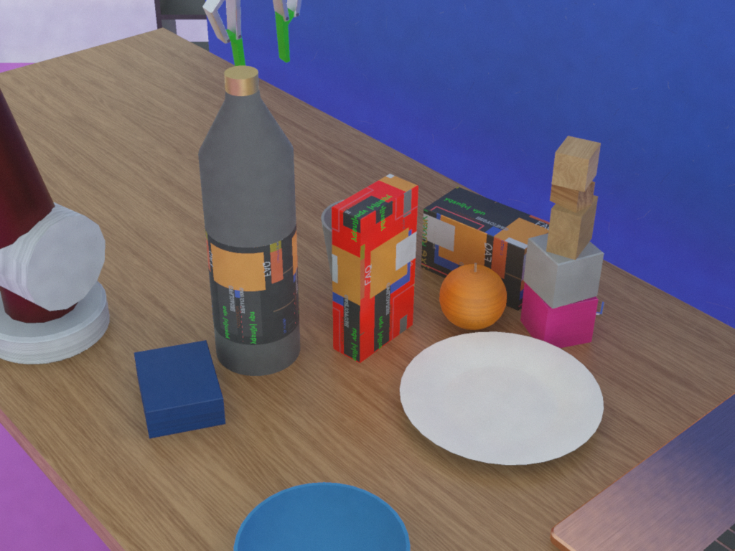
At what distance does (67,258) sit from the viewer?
1.057 m

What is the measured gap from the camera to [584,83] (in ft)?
4.314

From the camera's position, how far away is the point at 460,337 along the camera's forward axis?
1.111m

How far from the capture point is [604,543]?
88.7 centimetres

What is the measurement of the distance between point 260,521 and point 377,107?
35.48 inches

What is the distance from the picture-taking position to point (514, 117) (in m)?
1.429

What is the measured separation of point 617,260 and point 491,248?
0.291 metres

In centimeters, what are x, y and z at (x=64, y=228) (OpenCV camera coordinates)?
(-29.6, -4.6, 104.0)

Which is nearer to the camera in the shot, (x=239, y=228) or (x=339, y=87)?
(x=239, y=228)

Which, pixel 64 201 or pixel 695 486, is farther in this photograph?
pixel 64 201

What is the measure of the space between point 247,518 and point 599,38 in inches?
28.78

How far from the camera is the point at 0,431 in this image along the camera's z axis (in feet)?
6.398

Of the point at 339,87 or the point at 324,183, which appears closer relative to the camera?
the point at 324,183

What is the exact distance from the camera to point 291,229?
1015mm

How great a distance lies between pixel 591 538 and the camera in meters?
0.891

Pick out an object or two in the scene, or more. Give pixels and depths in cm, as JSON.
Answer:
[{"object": "plate", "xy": [501, 398], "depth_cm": 105.0}]

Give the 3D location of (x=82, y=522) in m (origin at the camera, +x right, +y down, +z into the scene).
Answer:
(-0.474, 0.411, 1.770)

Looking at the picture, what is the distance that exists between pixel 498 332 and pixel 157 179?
1.791 feet
